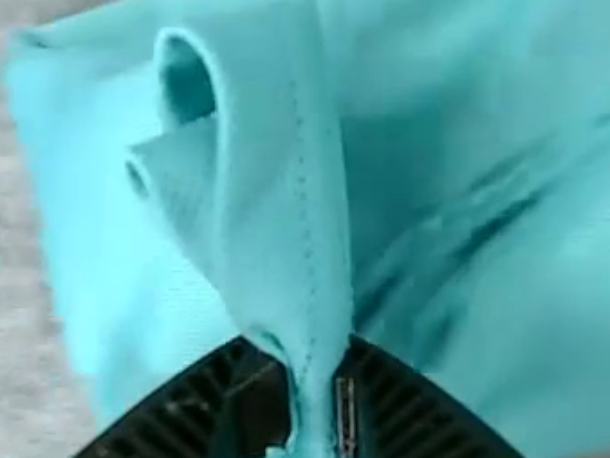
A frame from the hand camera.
Q: Tell me if the surface at (240, 448) is nearer to the camera than 50 mm.
A: Nope
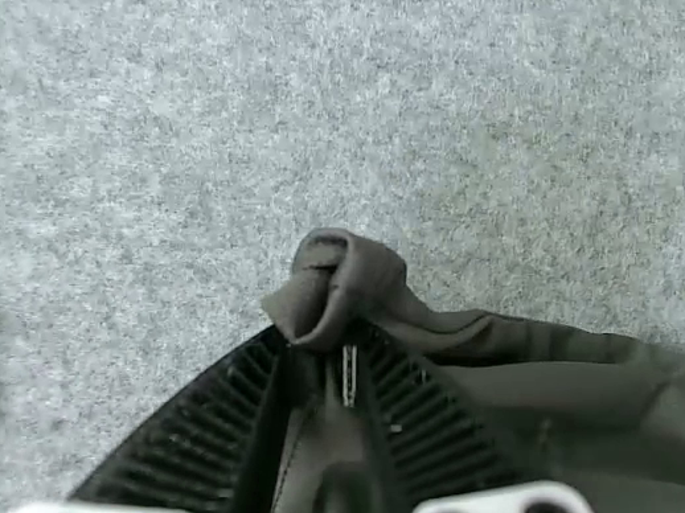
Q: Tell me if the surface at (132, 236) is nearer to the camera than 110 mm.
A: Nope
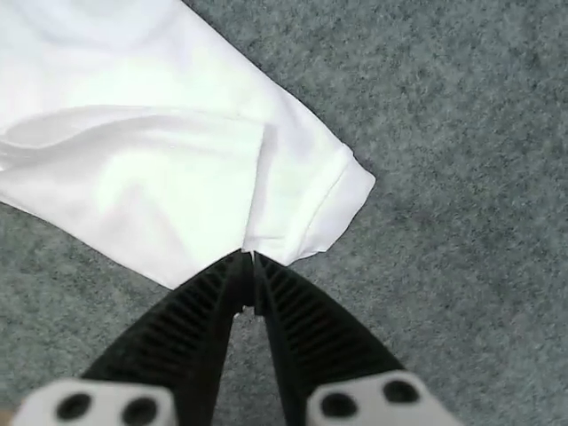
Q: Tell me if the surface at (95, 229) is nearer to the camera than 500 mm.
A: Yep
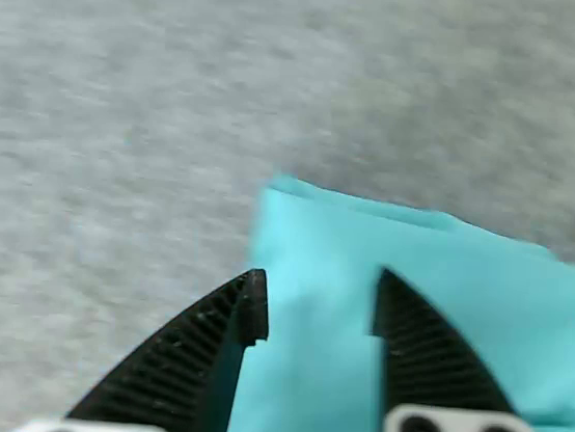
Q: Tell me if the surface at (179, 177) is nearer to the camera than 400 mm.
A: Yep
